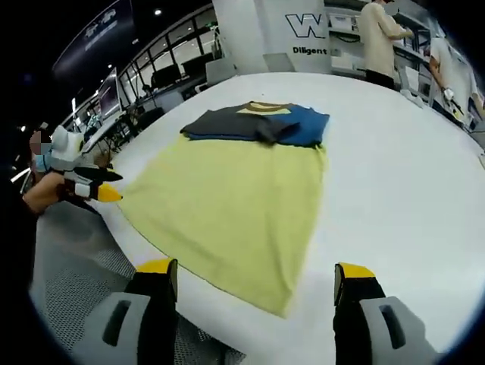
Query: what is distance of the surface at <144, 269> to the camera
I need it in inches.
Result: 3.1 in.
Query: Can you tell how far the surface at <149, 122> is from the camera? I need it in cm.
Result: 212.1 cm.
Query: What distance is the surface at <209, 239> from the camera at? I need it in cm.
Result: 17.3 cm.
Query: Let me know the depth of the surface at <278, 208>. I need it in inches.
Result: 7.3 in.
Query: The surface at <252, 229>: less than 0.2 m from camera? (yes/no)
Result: Yes.
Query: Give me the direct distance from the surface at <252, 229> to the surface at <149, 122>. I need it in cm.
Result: 285.0 cm.
